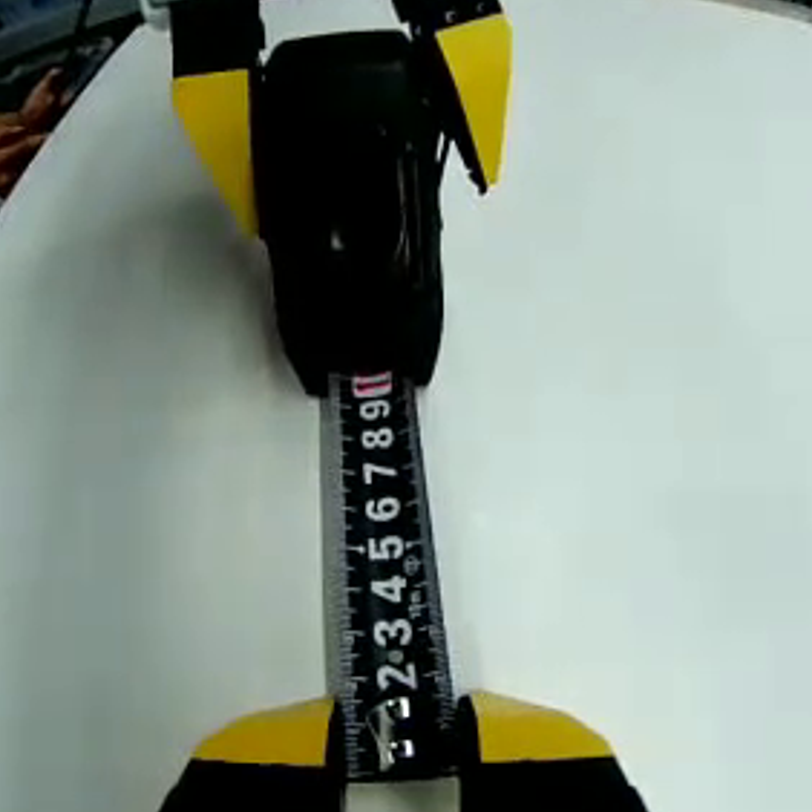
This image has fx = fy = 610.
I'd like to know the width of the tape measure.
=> about 2.4 centimeters
